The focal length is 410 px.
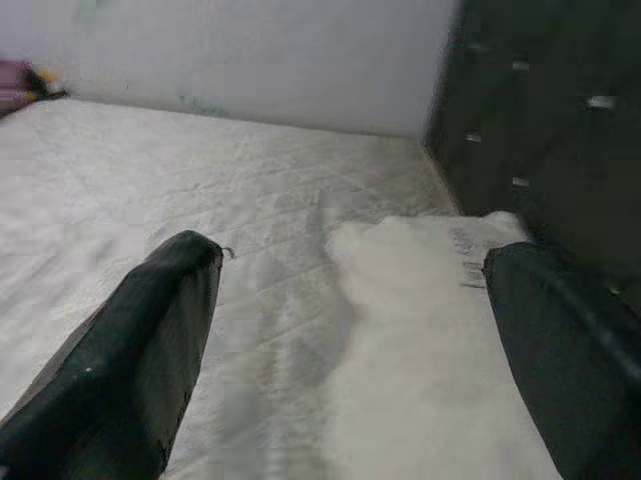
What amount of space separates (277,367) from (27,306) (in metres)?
0.38

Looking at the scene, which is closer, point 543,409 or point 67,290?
point 543,409

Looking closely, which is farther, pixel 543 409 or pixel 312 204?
pixel 312 204

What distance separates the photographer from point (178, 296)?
0.239 ft

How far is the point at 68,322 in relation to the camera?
58.5 cm

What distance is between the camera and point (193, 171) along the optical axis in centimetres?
103.1

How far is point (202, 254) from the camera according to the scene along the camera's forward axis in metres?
0.09

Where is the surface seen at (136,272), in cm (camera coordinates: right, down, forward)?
(-3.3, 0.7, 7.4)

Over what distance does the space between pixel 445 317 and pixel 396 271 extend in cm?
11.0

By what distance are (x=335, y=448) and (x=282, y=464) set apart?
0.10 meters

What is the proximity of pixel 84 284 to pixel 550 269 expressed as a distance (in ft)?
2.35

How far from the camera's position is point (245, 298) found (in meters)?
0.67

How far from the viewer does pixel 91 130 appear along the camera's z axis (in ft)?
3.90

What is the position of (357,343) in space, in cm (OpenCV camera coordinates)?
(4.2, 12.3, 46.5)

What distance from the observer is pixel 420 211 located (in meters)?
0.98

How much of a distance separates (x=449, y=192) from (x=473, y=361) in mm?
747

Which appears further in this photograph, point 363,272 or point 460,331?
point 363,272

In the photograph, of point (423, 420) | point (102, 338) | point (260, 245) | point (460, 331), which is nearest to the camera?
point (102, 338)

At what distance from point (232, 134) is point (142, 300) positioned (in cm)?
127.8

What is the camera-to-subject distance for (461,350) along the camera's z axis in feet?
1.32

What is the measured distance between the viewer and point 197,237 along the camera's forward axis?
9.5cm

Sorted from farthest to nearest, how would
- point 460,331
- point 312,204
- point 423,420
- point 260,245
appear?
1. point 312,204
2. point 260,245
3. point 460,331
4. point 423,420

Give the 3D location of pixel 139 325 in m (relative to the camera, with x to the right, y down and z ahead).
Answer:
(-0.028, 0.014, 0.063)
